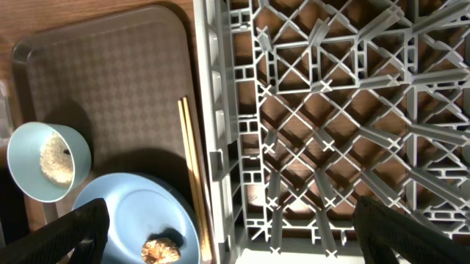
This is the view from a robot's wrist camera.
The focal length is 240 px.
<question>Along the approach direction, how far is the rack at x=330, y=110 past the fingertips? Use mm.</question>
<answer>203</answer>
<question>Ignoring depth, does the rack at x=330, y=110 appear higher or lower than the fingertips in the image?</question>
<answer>Higher.</answer>
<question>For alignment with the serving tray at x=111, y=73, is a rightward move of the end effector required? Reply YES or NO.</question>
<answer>NO.</answer>
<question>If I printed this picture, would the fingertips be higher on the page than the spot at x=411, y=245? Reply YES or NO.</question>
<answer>YES.</answer>
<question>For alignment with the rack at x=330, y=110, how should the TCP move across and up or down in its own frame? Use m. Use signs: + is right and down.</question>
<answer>0.118, 0.027</answer>
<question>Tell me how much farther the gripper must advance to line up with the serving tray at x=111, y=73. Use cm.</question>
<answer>28.1</answer>
